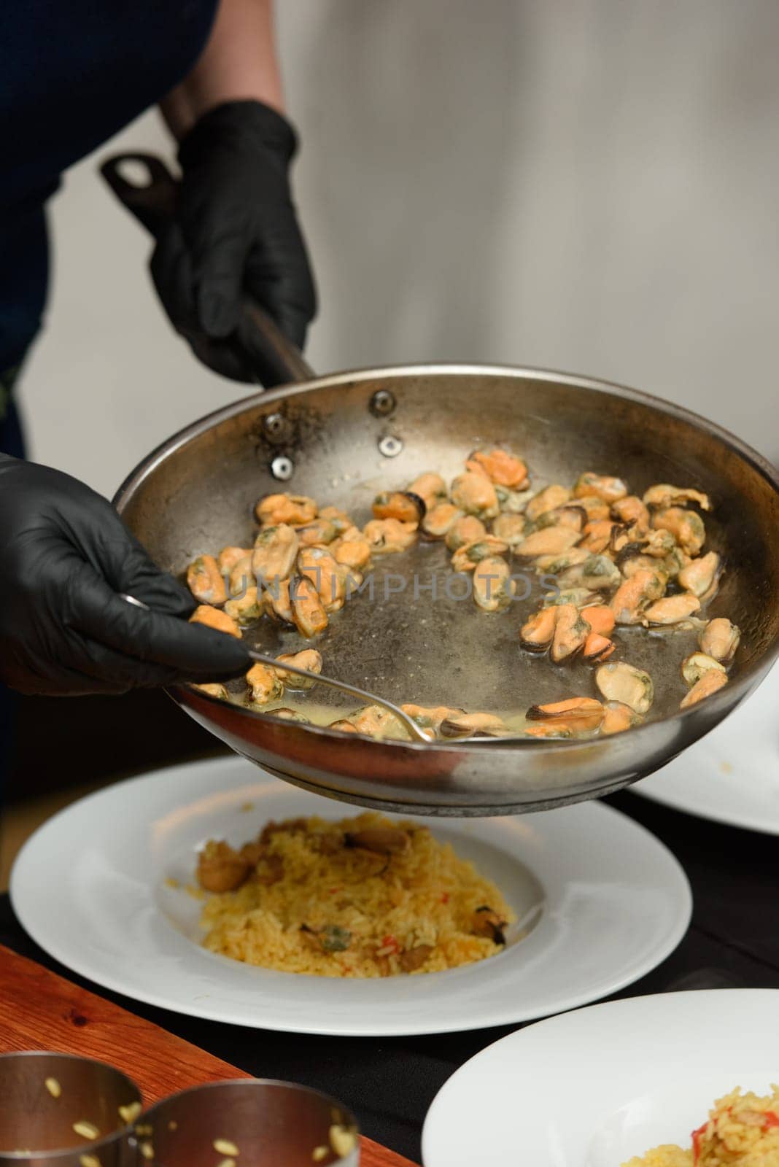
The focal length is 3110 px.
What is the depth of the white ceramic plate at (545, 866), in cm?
134.8
